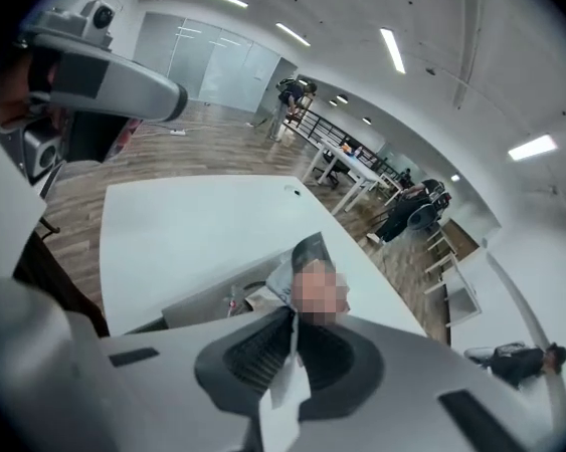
Which is the closer of the two, point column 238, row 188 or point column 314, row 215?
Answer:
Point column 238, row 188 is the nearer one.
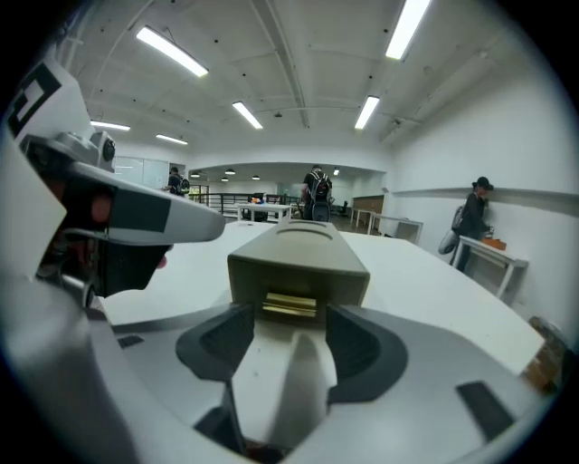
Which is the closer of the two, point column 282, row 178 or point column 388, row 177?
Answer:
Point column 388, row 177 is the nearer one.
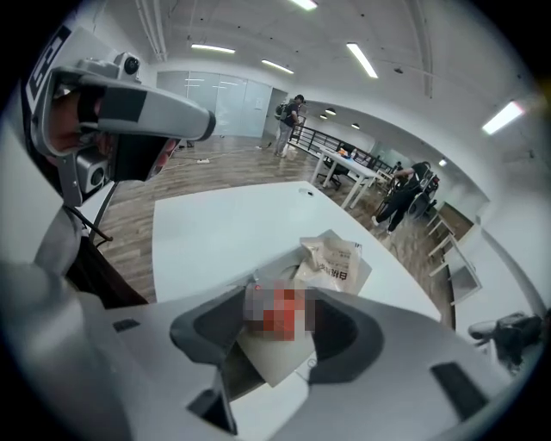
Which is the closer of the two, point column 259, row 114 or point column 216, row 284?
Answer:
Point column 216, row 284 is the nearer one.
